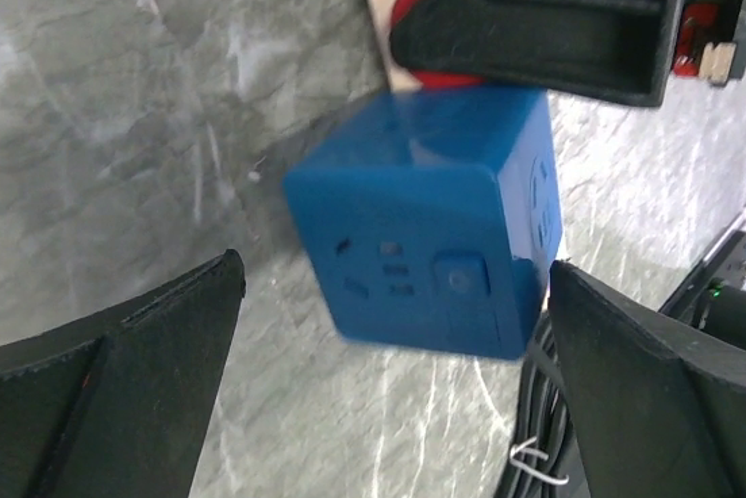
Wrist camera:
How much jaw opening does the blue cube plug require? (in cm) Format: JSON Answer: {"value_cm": 7.9}
